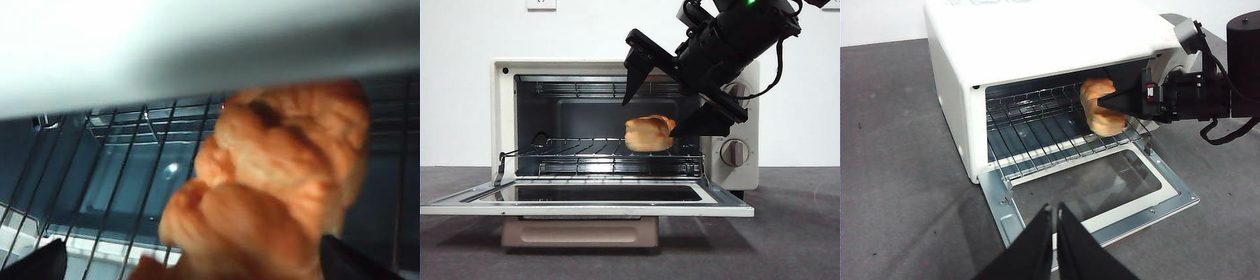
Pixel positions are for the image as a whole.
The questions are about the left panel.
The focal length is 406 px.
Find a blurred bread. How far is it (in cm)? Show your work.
Location: (259, 226)
Edges: (181, 186), (318, 257)
Apparent span = sqrt((318 - 181)**2 + (257 - 186)**2) = 154 px
Real span ~ 4.8 cm
Depth = focal length * real span / apparent span = 406 * 4.8 / 154 = 12.7 cm
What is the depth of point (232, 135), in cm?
13.0
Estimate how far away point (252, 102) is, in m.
0.137
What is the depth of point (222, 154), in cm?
13.1
